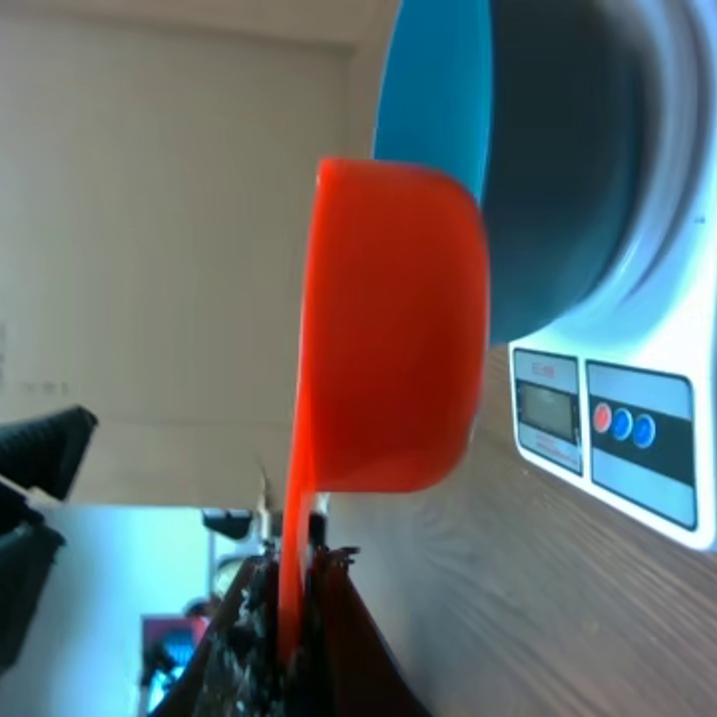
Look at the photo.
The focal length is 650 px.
Determine the vertical component, in the gripper camera image, of the orange scoop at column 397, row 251's offset from the gripper's pointing line. Roughly is fine. Answer in a sentence. Answer: Moving 4 cm up aligns it.
How far must the end effector move forward until its tips are level with the white scale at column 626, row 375? Roughly is fine. Tell me briefly. Answer: 16 cm or so.
Left or right: where is the white scale relative to the jaws? Answer in a sentence. Answer: It's right for the white scale.
For alignment with the orange scoop, would you move the gripper left or right? Tell me briefly. Answer: right
